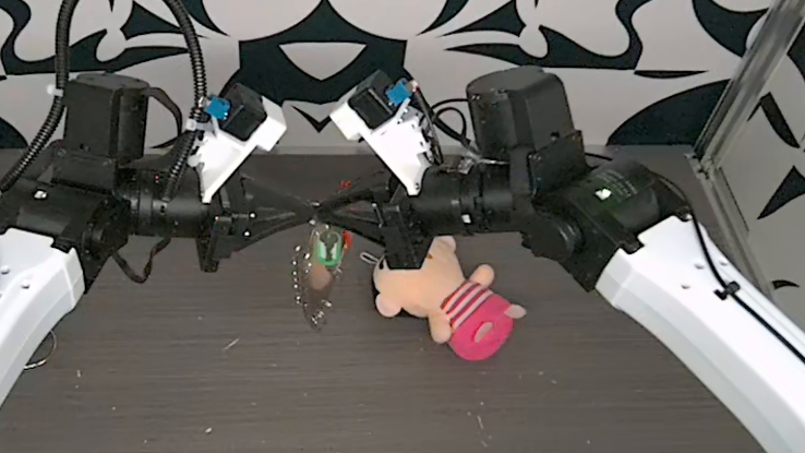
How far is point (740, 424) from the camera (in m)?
0.505
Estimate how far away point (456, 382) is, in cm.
99.5
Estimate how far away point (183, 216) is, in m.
0.672
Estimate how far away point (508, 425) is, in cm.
96.3
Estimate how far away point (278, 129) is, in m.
0.648
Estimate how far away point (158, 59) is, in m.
1.163
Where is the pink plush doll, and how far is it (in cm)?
(464, 313), 98.7 cm
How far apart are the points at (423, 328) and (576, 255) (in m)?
0.471
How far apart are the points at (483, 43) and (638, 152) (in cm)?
32.1
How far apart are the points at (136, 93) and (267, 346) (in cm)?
47.2
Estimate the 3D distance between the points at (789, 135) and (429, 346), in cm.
57.3
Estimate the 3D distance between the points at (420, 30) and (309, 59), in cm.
15.9
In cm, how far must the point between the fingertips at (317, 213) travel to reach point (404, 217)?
10.8
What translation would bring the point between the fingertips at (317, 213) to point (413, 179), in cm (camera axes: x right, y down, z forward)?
7.2, -2.4, -8.0
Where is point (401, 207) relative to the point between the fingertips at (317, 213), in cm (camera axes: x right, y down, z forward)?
6.1, -0.1, -9.2
